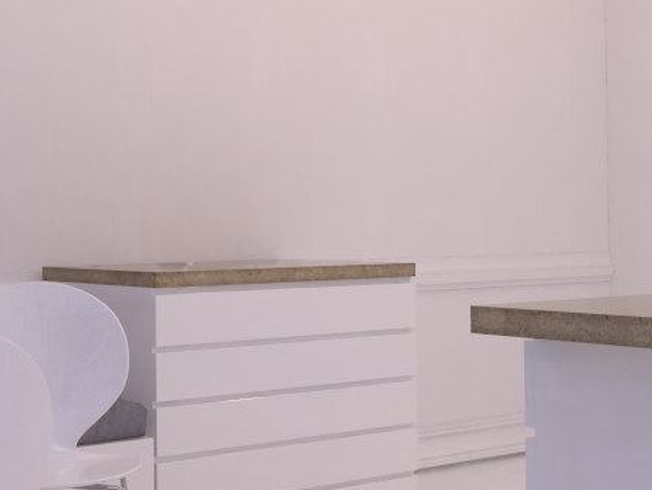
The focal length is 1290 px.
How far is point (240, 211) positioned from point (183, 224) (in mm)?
259

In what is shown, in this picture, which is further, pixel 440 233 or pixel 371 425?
pixel 440 233

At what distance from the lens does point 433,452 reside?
5344 mm

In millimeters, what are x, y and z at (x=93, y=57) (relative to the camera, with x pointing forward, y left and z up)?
(4281, 783, 633)

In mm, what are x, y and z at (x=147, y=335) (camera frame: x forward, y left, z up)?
(3659, 509, -258)

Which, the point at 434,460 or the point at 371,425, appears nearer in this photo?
the point at 371,425

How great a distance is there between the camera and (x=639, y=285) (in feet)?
19.8

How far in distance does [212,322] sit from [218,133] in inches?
42.6

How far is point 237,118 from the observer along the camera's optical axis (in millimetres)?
4696

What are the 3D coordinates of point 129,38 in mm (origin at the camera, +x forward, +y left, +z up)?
(4380, 674, 712)

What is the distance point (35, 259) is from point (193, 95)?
0.86 meters

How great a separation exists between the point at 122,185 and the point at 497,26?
80.5 inches

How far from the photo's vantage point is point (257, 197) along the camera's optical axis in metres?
4.76

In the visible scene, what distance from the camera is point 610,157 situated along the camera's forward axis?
6124 millimetres

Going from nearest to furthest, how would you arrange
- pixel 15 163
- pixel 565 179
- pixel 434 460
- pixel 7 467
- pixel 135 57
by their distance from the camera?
pixel 7 467, pixel 15 163, pixel 135 57, pixel 434 460, pixel 565 179

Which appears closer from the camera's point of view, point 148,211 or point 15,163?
point 15,163

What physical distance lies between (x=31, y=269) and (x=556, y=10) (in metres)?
2.89

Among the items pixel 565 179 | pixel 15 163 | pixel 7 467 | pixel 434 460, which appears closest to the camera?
pixel 7 467

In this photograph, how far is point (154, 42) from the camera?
445 cm

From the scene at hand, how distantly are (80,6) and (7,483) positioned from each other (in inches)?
106

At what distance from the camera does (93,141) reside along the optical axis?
429 centimetres

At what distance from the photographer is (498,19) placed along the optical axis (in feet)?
18.5

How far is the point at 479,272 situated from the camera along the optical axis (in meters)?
5.53
